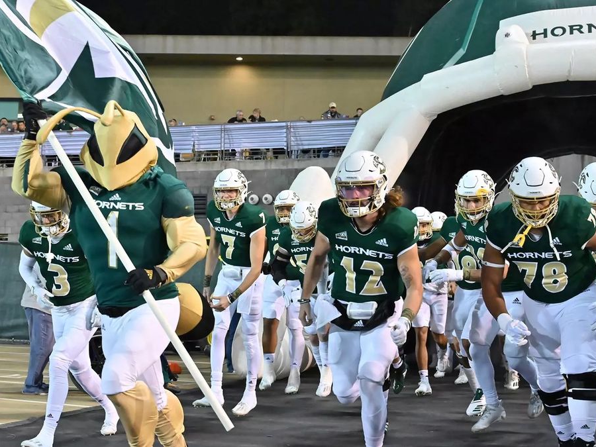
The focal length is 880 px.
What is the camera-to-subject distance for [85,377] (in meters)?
6.98

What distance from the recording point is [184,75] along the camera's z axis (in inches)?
1110

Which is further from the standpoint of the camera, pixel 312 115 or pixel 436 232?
pixel 312 115

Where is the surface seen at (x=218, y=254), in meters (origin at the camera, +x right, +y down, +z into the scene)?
(-0.85, 0.33, 9.41)

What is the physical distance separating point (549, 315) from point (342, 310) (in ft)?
4.58

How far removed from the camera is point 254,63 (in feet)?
92.4

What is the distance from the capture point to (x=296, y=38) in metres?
27.3

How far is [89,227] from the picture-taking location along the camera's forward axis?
5.16 m

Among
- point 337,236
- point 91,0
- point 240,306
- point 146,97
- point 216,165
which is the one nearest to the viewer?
point 337,236

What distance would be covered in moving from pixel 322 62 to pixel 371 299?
75.4ft

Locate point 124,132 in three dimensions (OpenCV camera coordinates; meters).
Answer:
(-1.01, -0.53, 5.08)

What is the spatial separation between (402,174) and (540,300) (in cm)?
798

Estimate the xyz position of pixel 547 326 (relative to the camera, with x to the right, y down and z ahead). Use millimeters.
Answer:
(1664, 686, 5914)

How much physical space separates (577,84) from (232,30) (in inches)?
651

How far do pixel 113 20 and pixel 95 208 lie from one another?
2395 centimetres

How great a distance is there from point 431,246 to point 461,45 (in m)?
4.91

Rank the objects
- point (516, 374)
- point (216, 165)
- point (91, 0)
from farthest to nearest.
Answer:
point (91, 0) → point (216, 165) → point (516, 374)

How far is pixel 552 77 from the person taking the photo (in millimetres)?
12209

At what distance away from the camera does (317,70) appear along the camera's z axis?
92.2ft

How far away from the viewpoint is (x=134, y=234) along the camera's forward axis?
5108mm

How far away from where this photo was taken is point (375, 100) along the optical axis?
27862 millimetres

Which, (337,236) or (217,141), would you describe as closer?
(337,236)

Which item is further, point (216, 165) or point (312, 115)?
point (312, 115)
